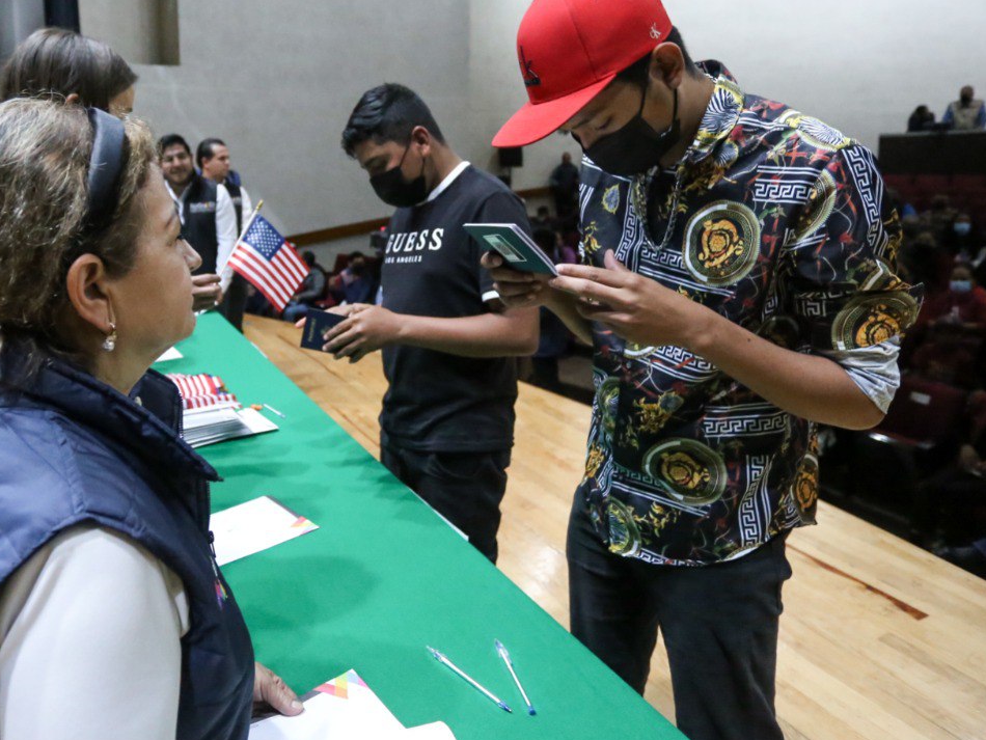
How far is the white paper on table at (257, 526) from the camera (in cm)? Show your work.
Endpoints: (216, 560), (316, 524)
Physical size ≈ 20.8 cm
Size in pixels = √((316 - 216)² + (560 - 524)²) = 106 px
Focal length ≈ 750 px
Depth = focal length · physical size / size in pixels = 750 · 20.8 / 106 = 147.2 cm
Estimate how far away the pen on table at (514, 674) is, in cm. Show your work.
Endpoints: (496, 640), (534, 715)
Physical size ≈ 11.8 cm
Size in pixels = √((534 - 496)² + (715 - 640)²) = 84 px
Depth = focal length · physical size / size in pixels = 750 · 11.8 / 84 = 105.4 cm
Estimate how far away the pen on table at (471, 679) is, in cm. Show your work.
Endpoints: (427, 647), (511, 711)
Physical size ≈ 14.6 cm
Size in pixels = √((511 - 427)² + (711 - 647)²) = 106 px
Depth = focal length · physical size / size in pixels = 750 · 14.6 / 106 = 103.3 cm
